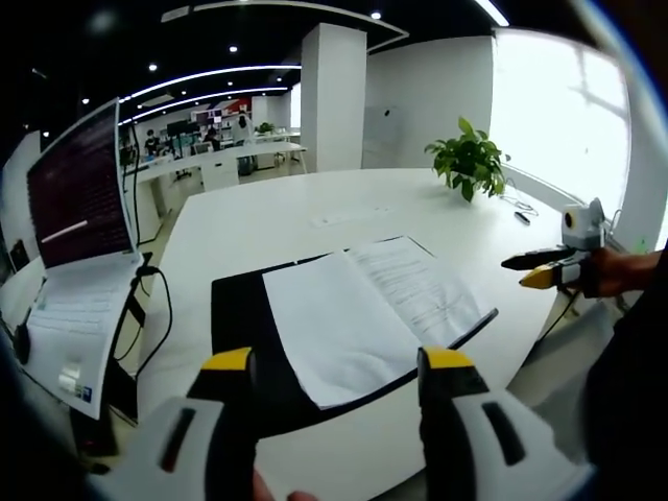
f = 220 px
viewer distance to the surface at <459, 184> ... 82.0 cm
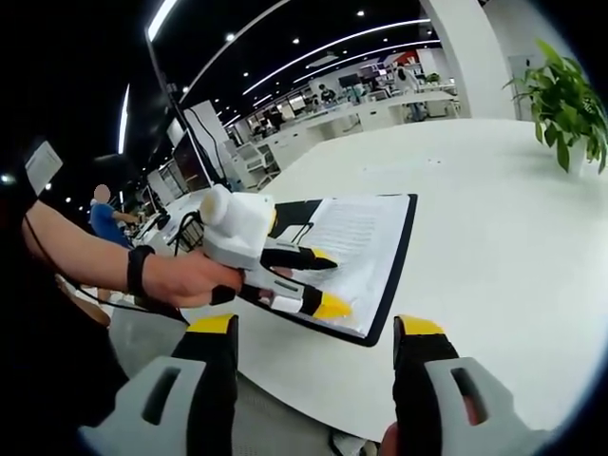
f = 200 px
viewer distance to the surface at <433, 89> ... 306.4 cm
